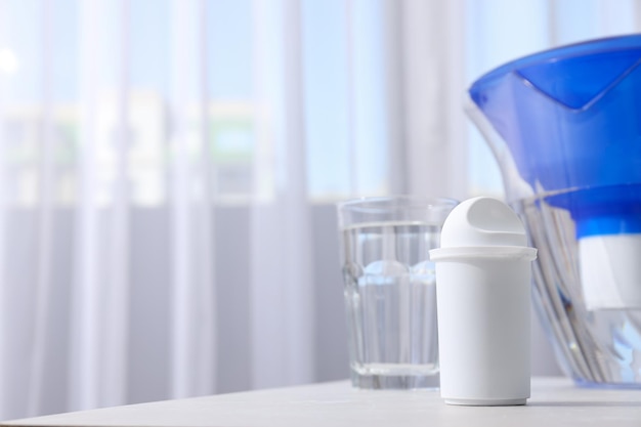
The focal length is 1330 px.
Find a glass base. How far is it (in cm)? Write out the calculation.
Location: (395, 381)
Endpoints: (351, 381), (439, 382)
Span in the image = sqrt((439 - 351)**2 + (382 - 381)**2) = 88 px
True span ~ 5.8 cm
Depth = focal length * true span / span in the image = 1330 * 5.8 / 88 = 87.7 cm
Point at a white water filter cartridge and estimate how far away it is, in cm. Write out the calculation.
Location: (483, 304)
Endpoints: (481, 198), (485, 404)
Span in the image = sqrt((485 - 481)**2 + (404 - 198)**2) = 206 px
True span ~ 11.5 cm
Depth = focal length * true span / span in the image = 1330 * 11.5 / 206 = 74.2 cm
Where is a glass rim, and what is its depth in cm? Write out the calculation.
Location: (394, 203)
Endpoints: (336, 205), (458, 201)
Span in the image = sqrt((458 - 336)**2 + (205 - 201)**2) = 122 px
True span ~ 8.4 cm
Depth = focal length * true span / span in the image = 1330 * 8.4 / 122 = 91.6 cm
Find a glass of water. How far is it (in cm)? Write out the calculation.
Location: (391, 288)
Endpoints: (391, 196), (393, 386)
Span in the image = sqrt((393 - 391)**2 + (386 - 196)**2) = 190 px
True span ~ 12.9 cm
Depth = focal length * true span / span in the image = 1330 * 12.9 / 190 = 90.3 cm
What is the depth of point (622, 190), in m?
0.899
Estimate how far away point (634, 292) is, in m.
0.872
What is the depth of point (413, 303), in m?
0.894
